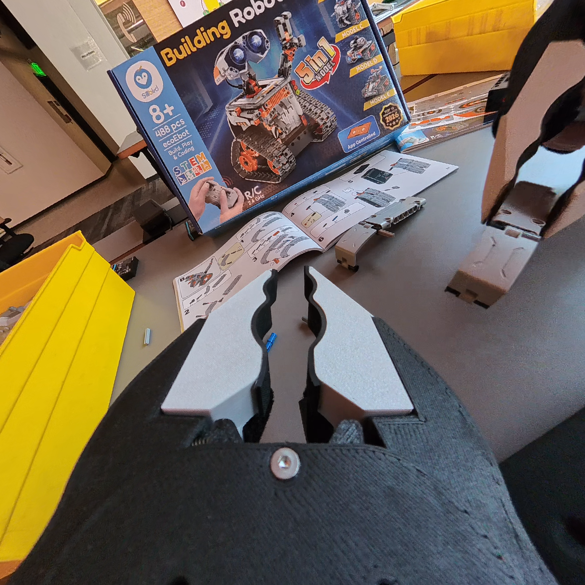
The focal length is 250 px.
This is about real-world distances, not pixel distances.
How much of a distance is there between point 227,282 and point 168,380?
22.8 cm

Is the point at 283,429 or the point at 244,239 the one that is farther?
the point at 244,239

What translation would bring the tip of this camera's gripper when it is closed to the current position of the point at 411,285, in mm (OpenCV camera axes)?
(100, 9, 53)

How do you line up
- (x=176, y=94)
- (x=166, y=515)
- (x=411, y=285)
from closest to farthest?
(x=166, y=515) < (x=411, y=285) < (x=176, y=94)

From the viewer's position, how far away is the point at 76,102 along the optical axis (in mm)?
4704

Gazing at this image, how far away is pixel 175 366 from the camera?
0.248ft

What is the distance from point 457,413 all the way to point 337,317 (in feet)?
0.15

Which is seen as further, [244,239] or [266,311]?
[244,239]

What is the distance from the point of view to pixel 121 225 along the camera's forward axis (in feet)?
9.80

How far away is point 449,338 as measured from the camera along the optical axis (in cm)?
16.9

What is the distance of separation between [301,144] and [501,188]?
245 millimetres

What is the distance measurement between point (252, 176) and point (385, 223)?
0.626 feet

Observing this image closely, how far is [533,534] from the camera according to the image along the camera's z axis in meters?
0.09

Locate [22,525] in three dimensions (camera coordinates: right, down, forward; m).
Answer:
(-0.160, 0.137, 0.145)

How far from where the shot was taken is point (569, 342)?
0.14 meters

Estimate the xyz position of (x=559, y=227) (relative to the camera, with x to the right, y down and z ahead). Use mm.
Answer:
(151, -37, 139)

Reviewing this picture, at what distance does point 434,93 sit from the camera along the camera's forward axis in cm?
44.1

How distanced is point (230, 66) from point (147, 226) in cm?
32.2

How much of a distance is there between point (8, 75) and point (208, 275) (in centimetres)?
722.1

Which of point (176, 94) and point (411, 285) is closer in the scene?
point (411, 285)

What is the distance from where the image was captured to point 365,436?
6.4cm

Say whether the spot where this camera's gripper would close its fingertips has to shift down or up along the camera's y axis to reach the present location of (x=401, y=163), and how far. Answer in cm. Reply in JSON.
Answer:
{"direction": "up", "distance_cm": 15.8}

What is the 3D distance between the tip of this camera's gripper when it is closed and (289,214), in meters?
0.21

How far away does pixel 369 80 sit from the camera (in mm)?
312

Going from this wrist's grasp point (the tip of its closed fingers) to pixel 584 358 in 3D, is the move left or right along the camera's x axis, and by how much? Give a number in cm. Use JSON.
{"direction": "right", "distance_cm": 16.3}

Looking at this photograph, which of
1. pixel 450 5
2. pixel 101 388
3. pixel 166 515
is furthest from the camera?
pixel 450 5

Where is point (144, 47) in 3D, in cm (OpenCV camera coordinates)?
(-188.1, -311.9, 312.7)
